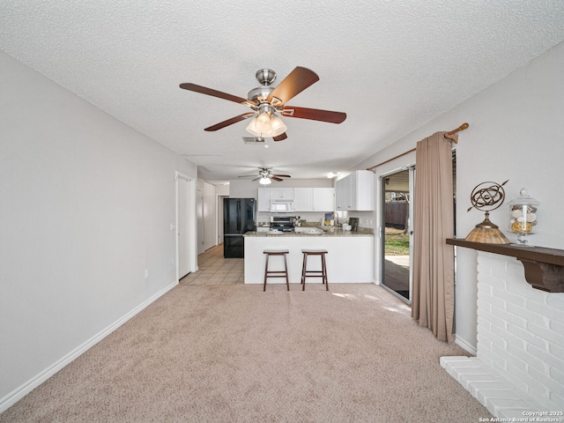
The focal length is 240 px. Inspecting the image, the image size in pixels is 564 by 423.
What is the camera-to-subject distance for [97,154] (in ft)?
7.70

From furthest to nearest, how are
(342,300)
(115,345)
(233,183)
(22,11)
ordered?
(233,183), (342,300), (115,345), (22,11)

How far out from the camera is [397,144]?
11.4 ft

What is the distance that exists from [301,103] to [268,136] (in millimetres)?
786

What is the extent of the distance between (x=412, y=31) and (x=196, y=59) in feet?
4.49

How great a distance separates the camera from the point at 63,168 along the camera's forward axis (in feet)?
6.46

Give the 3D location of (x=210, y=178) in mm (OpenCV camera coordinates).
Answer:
(-2078, -956, 6832)

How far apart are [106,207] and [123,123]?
40.7 inches

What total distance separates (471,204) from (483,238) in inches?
17.9

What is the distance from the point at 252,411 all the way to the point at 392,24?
249 centimetres

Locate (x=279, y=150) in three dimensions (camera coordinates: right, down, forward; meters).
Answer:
(-0.04, -1.04, 4.01)

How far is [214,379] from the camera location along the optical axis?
183 centimetres

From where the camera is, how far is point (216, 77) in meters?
1.83

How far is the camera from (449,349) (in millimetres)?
2209

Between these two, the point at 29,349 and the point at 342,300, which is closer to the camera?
the point at 29,349

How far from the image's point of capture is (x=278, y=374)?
187cm

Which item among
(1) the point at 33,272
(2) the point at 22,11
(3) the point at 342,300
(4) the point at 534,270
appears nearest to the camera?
(2) the point at 22,11

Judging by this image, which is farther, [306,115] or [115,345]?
[115,345]

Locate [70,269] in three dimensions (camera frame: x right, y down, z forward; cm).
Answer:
(-182, 50, 204)

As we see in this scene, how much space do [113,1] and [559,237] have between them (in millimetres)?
2891

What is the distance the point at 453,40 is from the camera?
1.44m

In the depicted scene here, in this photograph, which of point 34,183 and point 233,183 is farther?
point 233,183

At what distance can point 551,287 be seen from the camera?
1.41 m
